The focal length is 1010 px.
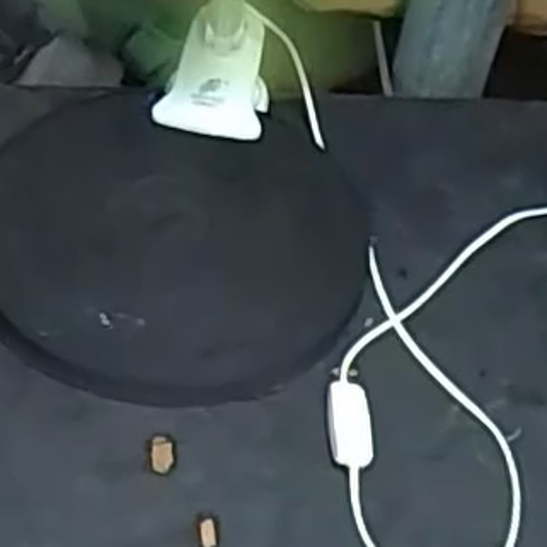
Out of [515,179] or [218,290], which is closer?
[218,290]

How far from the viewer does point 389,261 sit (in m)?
0.759

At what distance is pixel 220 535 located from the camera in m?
0.570

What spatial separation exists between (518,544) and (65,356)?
0.287 metres

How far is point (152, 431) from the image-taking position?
0.606 metres

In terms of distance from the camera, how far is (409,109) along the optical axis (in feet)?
2.923

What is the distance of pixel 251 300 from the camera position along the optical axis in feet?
2.213

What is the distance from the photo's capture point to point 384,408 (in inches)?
25.84

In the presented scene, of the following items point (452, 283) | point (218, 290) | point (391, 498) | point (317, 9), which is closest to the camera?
point (391, 498)

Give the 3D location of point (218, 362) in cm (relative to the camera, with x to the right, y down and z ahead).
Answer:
(-3.4, 5.5, 62.9)

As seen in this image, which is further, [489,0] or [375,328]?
[489,0]

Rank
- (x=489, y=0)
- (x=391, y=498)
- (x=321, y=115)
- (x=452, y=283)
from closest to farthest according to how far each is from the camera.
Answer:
(x=391, y=498) < (x=452, y=283) < (x=321, y=115) < (x=489, y=0)

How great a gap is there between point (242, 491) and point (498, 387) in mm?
201

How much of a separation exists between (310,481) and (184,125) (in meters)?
0.307

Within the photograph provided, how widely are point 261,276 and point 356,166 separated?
0.503 feet

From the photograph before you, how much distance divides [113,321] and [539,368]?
289 mm

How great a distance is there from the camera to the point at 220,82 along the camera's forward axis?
0.780 m

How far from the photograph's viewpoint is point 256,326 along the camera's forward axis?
0.657 metres

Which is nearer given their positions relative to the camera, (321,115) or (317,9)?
(321,115)

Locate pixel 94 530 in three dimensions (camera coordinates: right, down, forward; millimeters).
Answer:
(-97, 139, 542)

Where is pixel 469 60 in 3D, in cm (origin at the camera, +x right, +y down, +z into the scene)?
(22.8, -25.1, 121.0)

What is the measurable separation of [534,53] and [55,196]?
1.079m

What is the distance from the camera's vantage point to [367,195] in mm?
778
